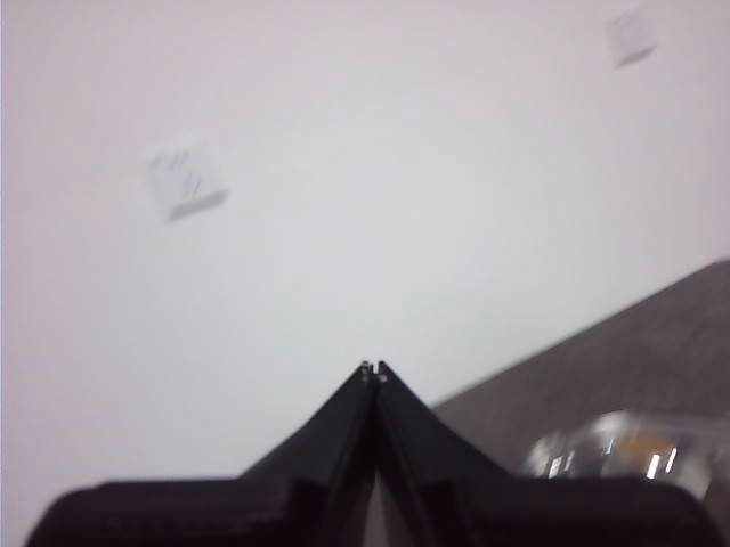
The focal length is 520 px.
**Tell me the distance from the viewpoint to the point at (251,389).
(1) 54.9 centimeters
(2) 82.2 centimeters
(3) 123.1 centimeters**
(2) 82.2 centimeters

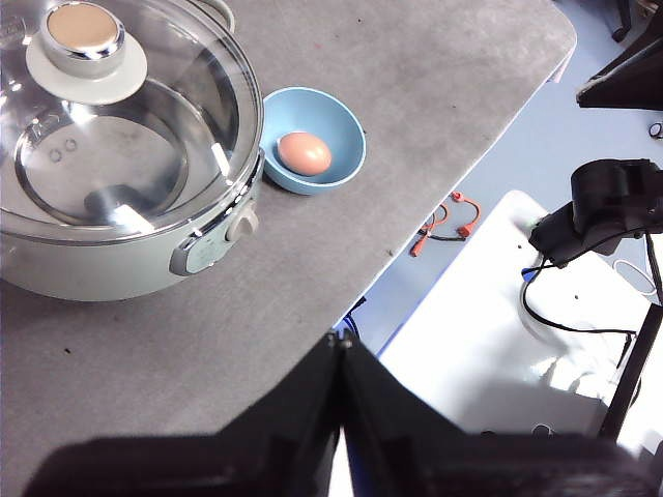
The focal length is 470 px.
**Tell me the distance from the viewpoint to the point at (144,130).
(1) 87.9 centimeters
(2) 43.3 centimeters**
(2) 43.3 centimeters

